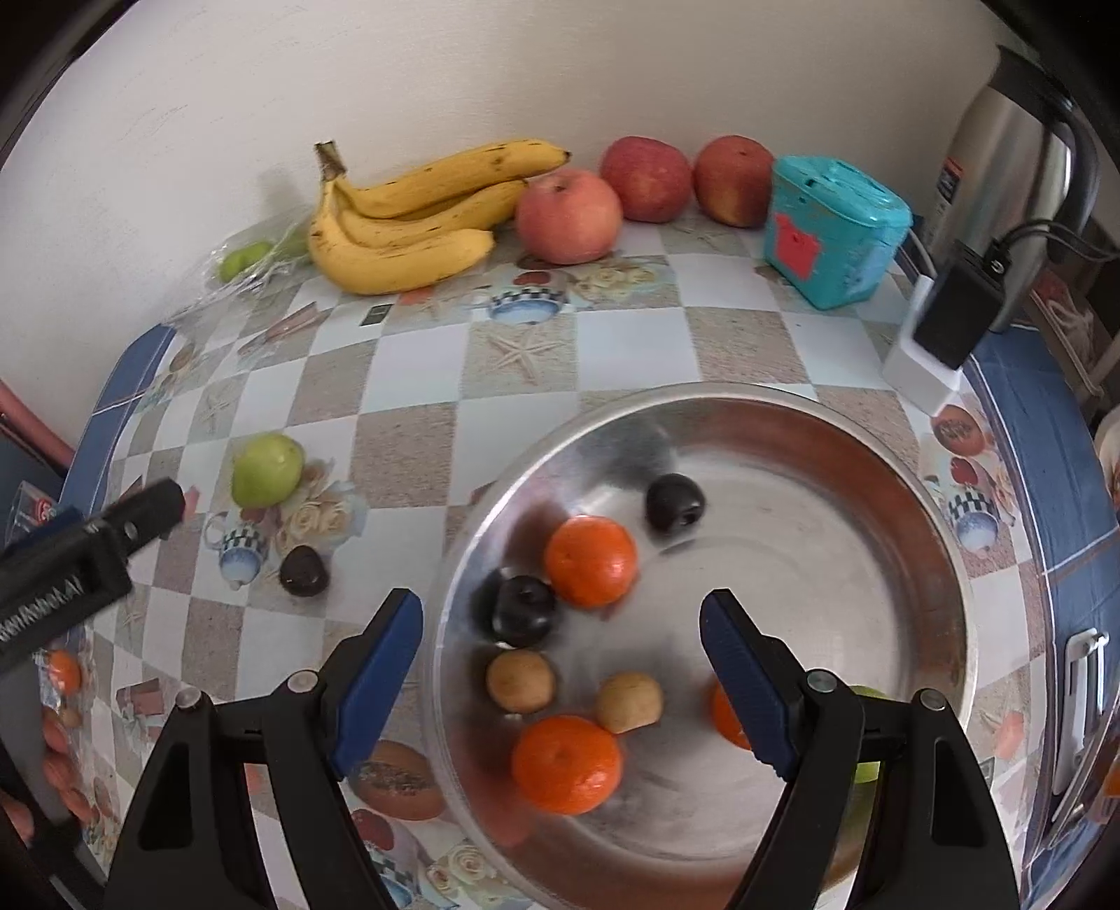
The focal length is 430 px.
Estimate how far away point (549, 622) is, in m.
0.159
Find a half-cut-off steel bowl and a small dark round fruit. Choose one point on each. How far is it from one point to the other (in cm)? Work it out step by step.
Half-cut-off steel bowl: pixel (826, 538), depth ~ 17.3 cm
Small dark round fruit: pixel (674, 500), depth ~ 17.4 cm
Offset in the image plane ~ 8.0 cm
Depth offset = 17.4 - 17.3 = 0.1 cm
Total distance = sqrt(offset in the image plane**2 + depth offset**2) = sqrt(8.0**2 + 0.1**2) = 8.0 cm
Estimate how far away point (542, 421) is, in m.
0.222
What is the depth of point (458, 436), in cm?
22.5
